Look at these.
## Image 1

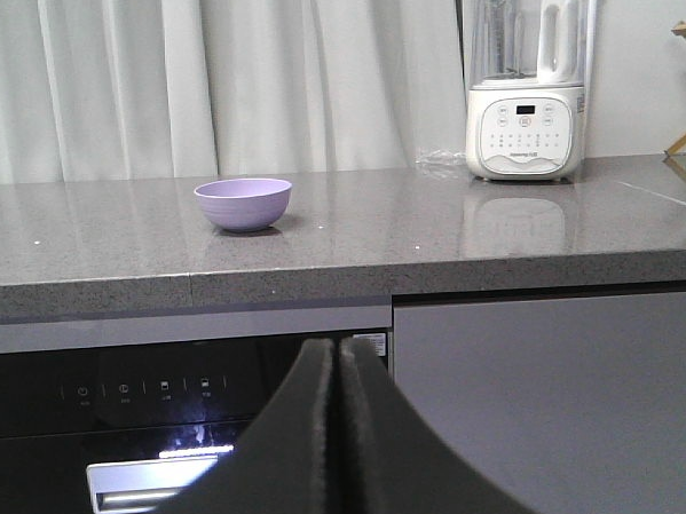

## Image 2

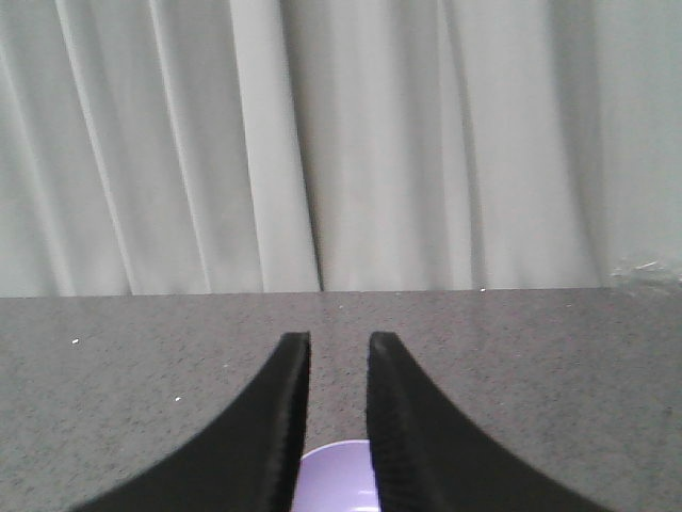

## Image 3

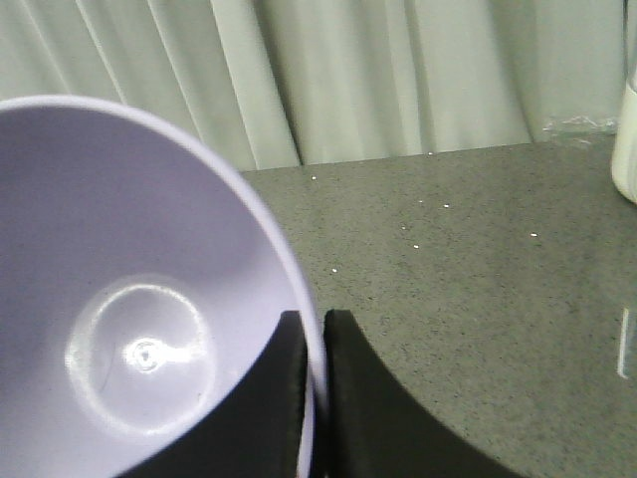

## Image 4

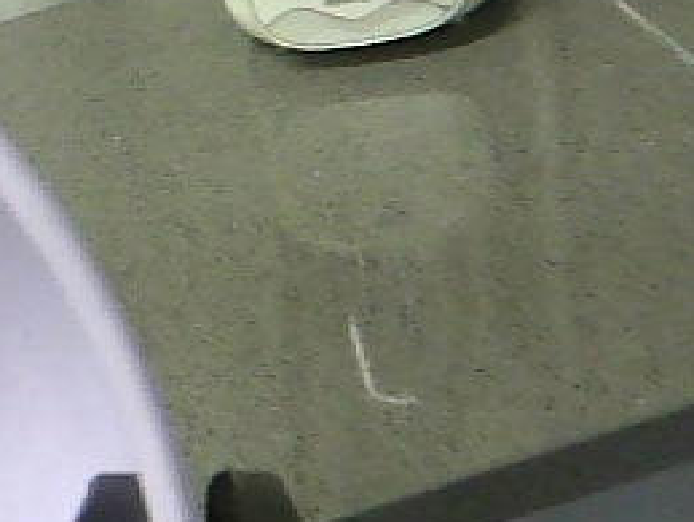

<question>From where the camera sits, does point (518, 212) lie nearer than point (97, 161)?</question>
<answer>yes</answer>
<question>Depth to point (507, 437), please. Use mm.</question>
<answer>620 mm</answer>
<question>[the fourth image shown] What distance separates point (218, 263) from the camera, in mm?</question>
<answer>759 mm</answer>
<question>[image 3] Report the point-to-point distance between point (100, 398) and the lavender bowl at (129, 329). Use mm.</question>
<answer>24 mm</answer>
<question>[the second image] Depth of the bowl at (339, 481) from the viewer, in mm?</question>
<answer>438 mm</answer>
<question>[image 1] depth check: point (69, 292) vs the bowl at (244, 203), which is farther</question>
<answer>the bowl at (244, 203)</answer>
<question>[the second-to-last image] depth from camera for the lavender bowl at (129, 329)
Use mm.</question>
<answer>173 mm</answer>
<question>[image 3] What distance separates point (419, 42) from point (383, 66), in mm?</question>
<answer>67 mm</answer>
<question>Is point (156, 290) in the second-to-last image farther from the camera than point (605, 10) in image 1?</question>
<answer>no</answer>
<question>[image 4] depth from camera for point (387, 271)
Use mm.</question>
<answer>728 mm</answer>
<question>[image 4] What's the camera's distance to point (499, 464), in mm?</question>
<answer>609 mm</answer>
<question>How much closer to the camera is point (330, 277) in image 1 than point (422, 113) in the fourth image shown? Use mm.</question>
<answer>216 mm</answer>
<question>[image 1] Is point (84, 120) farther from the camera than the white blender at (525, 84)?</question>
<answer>yes</answer>
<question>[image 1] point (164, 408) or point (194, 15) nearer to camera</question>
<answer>point (164, 408)</answer>
